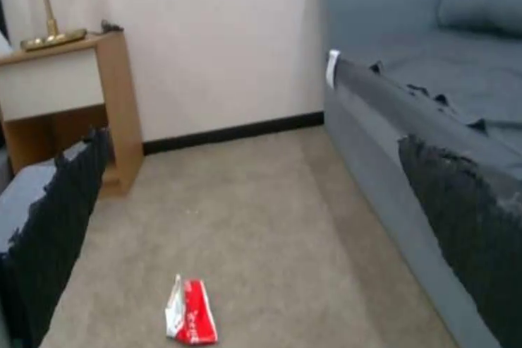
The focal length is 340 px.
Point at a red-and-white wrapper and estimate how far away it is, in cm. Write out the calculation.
Position in the image: (189, 318)
Opposite edges: (165, 312), (209, 308)
Span in pixels = √((209 − 165)² + (312 − 308)²) = 44 px
Real span ≈ 9.9 cm
Distance = focal length × real span / span in pixels = 340 × 9.9 / 44 = 76.5 cm
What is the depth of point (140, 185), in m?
1.337
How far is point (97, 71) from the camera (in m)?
1.163
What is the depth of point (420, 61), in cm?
82.3
